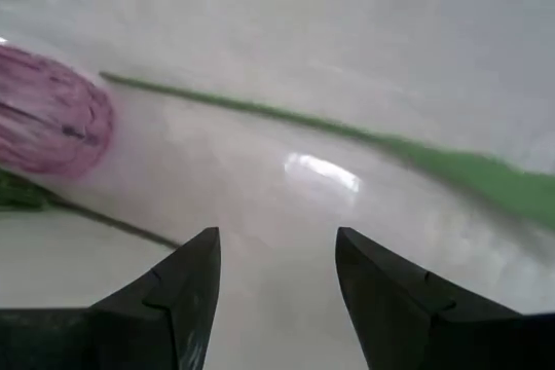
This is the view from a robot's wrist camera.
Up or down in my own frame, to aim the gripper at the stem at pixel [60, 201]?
down
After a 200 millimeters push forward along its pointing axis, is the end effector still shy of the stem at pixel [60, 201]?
no
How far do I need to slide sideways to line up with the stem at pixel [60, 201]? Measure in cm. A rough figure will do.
left by 13 centimeters
